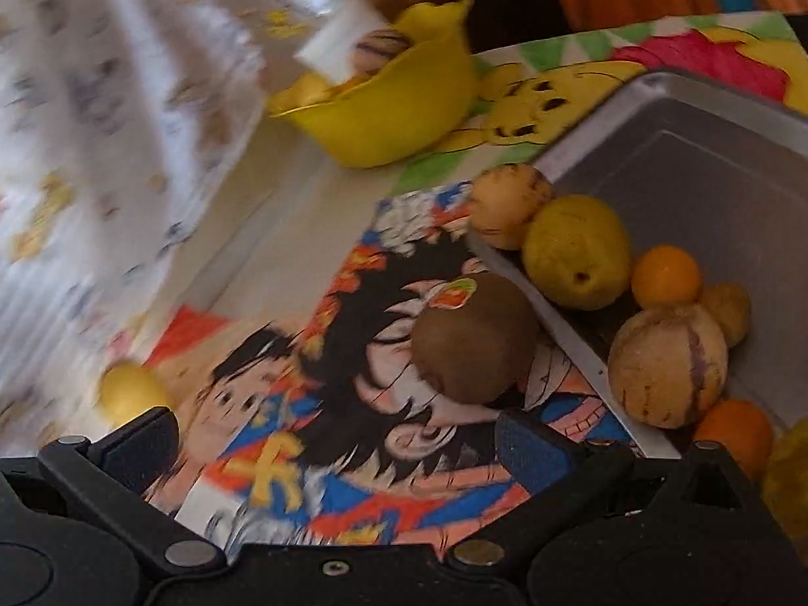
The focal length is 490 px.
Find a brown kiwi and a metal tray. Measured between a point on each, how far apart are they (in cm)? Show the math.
Brown kiwi: at (474, 347), depth ~ 20.1 cm
Metal tray: at (725, 169), depth ~ 20.6 cm
Gap in the image plane ~ 18.7 cm
Depth gap = 20.6 - 20.1 = 0.5 cm
Total distance = sqrt(gap in the image plane**2 + depth gap**2) = sqrt(18.7**2 + 0.5**2) = 18.7 cm
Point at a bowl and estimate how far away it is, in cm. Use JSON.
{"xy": [390, 103], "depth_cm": 37.8}
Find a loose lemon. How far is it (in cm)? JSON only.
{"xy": [129, 393], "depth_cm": 34.0}
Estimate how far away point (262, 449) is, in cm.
27.9
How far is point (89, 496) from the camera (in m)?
0.07
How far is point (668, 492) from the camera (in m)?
0.06
